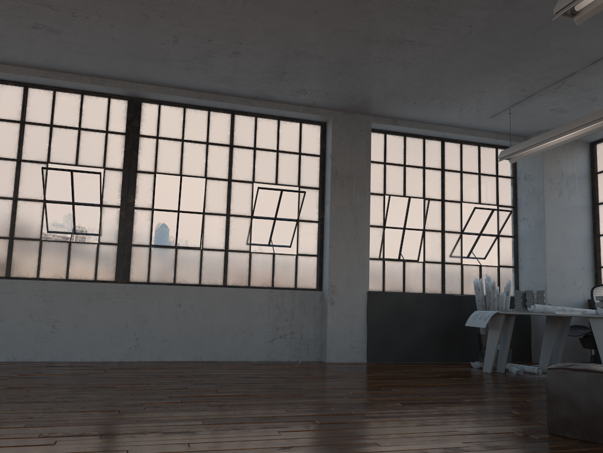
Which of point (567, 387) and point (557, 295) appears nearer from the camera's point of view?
point (567, 387)

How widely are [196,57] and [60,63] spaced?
1.56m

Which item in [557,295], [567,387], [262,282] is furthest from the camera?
[557,295]

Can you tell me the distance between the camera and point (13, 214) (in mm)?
5889

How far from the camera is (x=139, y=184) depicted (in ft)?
20.8

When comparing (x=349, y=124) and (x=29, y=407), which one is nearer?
(x=29, y=407)

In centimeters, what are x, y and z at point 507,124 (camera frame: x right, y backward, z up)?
(285, -721, 161)

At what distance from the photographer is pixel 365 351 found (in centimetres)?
666

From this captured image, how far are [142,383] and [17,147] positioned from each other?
132 inches

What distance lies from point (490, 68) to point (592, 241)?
3398 mm

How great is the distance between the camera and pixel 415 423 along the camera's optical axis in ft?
10.6

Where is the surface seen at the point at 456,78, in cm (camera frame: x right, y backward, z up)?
(173, -584, 181)

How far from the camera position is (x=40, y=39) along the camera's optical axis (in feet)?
17.1

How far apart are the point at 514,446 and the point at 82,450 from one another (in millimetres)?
2181

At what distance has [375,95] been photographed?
638 centimetres

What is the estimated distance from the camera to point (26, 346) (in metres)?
5.74

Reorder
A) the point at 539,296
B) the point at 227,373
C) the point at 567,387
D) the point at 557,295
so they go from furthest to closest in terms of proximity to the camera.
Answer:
the point at 557,295 → the point at 539,296 → the point at 227,373 → the point at 567,387

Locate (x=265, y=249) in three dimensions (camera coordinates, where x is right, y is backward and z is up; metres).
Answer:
(-1.15, -16.60, -0.28)

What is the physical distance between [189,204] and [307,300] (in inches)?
75.2

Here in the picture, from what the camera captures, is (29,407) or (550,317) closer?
(29,407)

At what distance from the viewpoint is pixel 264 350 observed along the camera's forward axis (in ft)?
21.3

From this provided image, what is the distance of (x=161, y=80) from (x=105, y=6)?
153cm

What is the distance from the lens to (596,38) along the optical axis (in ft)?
16.0
